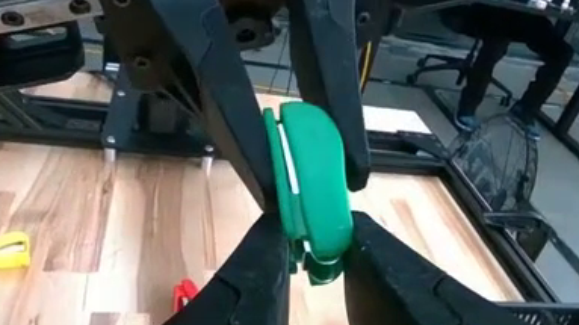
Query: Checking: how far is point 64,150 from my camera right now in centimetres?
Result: 52.5
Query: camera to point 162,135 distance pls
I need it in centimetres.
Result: 56.0
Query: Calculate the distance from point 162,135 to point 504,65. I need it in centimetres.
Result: 353.8
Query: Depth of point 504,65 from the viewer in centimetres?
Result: 358.3
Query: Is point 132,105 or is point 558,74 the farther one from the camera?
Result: point 558,74
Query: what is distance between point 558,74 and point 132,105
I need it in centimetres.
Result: 261.7
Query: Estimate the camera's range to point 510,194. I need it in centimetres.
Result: 179.0
